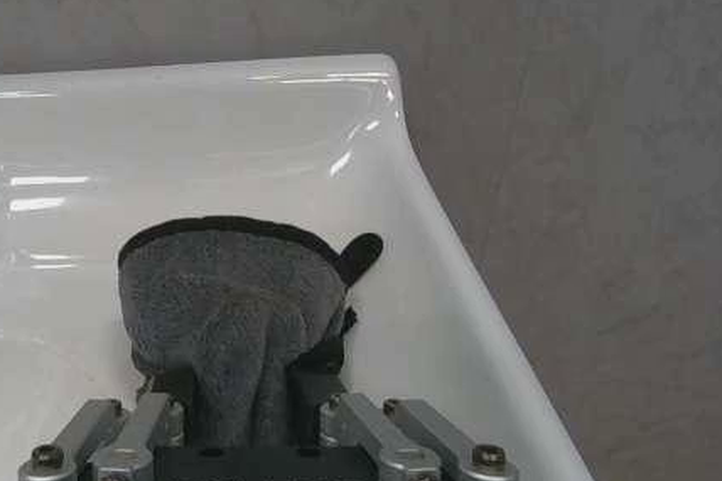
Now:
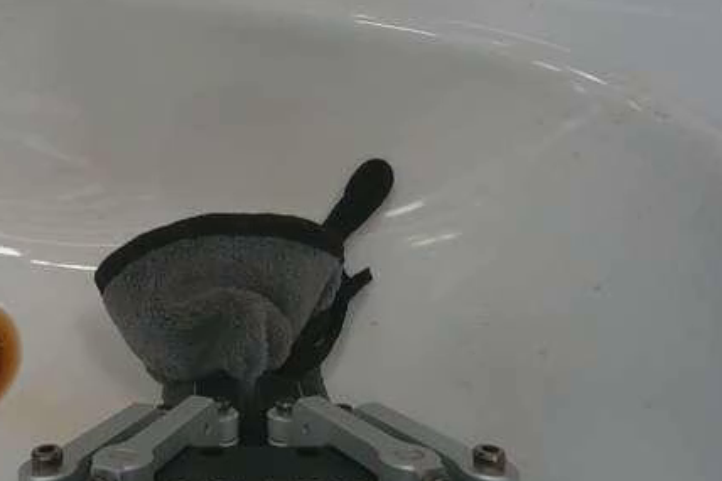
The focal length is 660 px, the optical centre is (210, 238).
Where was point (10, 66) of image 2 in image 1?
out of view
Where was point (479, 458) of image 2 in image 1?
on the gripper
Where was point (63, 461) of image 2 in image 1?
on the gripper
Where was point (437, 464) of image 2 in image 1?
on the gripper
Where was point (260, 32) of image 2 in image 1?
out of view
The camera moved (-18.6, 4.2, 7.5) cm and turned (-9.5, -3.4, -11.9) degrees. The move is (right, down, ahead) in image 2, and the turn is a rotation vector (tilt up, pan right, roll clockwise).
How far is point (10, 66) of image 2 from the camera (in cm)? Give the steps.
Same point in image 1: out of view, so can't triangulate
Estimated depth: about 26.5 cm
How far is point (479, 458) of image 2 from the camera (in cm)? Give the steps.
Same point in image 1: it moves with the camera, so can't triangulate
Estimated depth: about 13.0 cm
